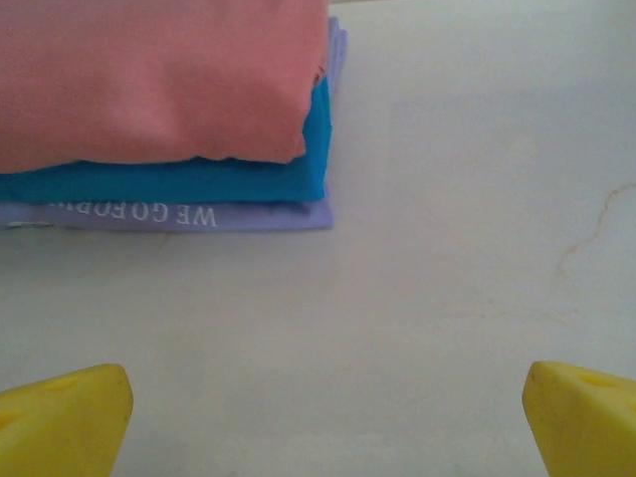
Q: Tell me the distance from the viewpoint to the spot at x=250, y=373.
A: ~14.6 cm
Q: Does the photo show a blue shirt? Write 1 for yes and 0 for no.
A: 1
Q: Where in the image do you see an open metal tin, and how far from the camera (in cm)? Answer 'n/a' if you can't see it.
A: n/a
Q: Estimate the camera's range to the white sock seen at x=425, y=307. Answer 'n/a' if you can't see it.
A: n/a
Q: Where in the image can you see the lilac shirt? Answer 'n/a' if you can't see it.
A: x=248, y=215
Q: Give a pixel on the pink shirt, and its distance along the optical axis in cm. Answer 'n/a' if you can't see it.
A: x=148, y=77, 14.6 cm
